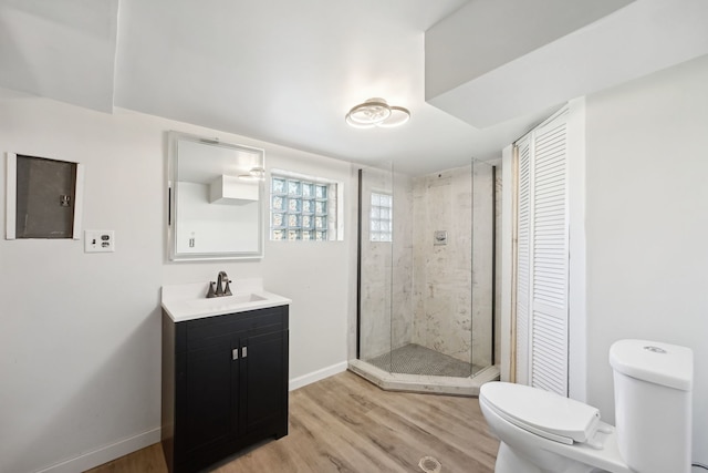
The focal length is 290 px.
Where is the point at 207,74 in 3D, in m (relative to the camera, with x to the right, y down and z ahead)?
(-0.73, -0.80, 1.45)

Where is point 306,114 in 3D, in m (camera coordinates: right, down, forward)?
(-0.30, -0.78, 1.88)

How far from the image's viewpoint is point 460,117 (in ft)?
4.74

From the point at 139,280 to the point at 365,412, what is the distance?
1845 millimetres

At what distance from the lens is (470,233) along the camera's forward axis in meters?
3.11

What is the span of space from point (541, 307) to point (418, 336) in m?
1.85

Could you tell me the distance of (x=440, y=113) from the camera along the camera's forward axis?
1854 millimetres

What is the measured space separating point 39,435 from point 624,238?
3.22 metres

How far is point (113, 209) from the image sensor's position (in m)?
1.79

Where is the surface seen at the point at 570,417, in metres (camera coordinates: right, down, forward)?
(0.96, 0.80, 1.30)

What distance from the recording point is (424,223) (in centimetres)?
360

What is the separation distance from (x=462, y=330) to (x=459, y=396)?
2.69ft

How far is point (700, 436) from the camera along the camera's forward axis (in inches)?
48.1

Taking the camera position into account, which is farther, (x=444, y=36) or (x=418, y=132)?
(x=418, y=132)

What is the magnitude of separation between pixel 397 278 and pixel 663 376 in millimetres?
2295

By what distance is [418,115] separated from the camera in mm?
1895

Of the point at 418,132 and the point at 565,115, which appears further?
the point at 418,132

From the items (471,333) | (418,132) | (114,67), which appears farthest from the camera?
(471,333)

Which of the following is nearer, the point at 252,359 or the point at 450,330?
the point at 252,359

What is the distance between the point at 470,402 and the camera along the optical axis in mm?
2383

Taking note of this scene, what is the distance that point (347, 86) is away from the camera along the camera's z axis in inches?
60.6

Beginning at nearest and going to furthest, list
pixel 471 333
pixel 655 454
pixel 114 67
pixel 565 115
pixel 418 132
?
pixel 655 454
pixel 114 67
pixel 565 115
pixel 418 132
pixel 471 333

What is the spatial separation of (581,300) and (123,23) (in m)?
2.47
